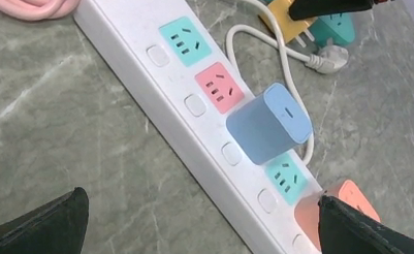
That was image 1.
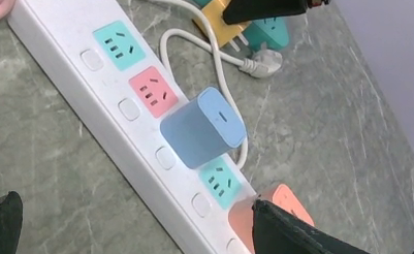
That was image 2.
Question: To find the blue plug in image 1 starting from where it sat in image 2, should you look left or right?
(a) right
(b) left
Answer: (a) right

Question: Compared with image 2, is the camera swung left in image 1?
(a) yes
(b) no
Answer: (a) yes

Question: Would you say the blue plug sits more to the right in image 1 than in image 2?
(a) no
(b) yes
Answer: (b) yes

